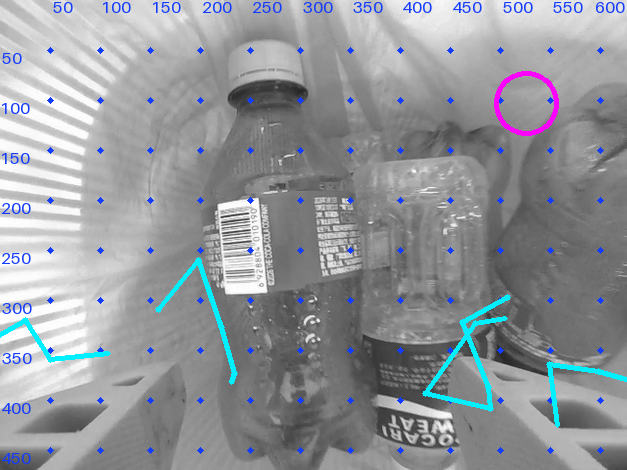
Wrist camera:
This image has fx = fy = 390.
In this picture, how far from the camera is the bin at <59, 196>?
0.130 meters
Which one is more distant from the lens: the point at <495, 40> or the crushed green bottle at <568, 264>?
The point at <495, 40>
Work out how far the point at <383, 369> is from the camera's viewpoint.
0.155 meters
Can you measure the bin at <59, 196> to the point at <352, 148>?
0.168 meters
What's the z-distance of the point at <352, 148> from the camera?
0.247 meters
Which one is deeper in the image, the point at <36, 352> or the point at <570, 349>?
The point at <570, 349>
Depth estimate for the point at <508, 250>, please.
0.162 meters
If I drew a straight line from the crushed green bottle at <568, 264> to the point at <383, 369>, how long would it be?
0.080 meters
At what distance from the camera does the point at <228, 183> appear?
0.137 meters
